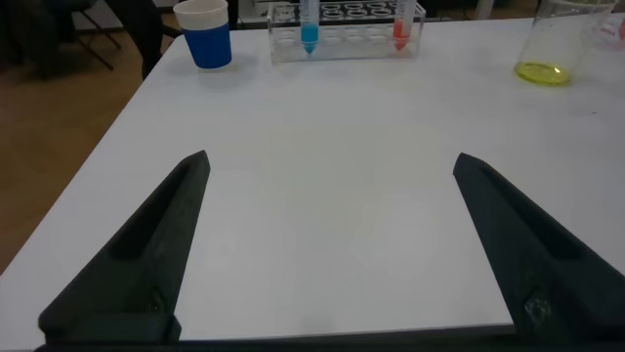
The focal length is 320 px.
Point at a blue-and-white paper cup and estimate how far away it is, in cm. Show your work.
Location: (213, 38)
Endpoints: (185, 35), (228, 32)
Span in the image = √((228 - 185)² + (35 - 32)²) = 43 px
Real span ≈ 6.4 cm
Distance = focal length · real span / span in the image = 320 · 6.4 / 43 = 47.6 cm
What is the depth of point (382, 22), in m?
0.507
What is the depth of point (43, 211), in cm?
126.3
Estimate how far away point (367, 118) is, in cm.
39.5
